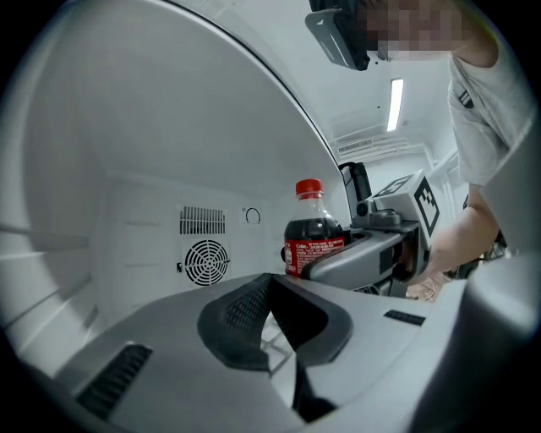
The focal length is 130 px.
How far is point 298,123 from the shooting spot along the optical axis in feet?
0.361

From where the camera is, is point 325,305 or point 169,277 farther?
point 169,277

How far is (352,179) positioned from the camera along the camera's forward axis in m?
0.287

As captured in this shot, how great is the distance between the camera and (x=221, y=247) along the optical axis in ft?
0.785

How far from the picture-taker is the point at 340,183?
0.248m

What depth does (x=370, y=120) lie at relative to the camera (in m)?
1.870

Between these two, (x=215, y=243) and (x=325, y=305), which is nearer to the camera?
(x=325, y=305)

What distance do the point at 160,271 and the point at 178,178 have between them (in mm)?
152

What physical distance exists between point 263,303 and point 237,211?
225mm

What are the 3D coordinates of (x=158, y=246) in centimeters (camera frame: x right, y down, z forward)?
(-17.2, 4.7, 15.3)

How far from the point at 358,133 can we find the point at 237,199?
327.0cm

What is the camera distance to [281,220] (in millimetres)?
319

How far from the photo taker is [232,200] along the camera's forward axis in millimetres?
280

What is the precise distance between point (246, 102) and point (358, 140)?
325.5 cm

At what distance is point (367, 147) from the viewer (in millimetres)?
2212

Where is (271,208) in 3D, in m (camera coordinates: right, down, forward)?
(0.000, -0.020, 0.334)

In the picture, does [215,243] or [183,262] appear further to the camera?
[215,243]
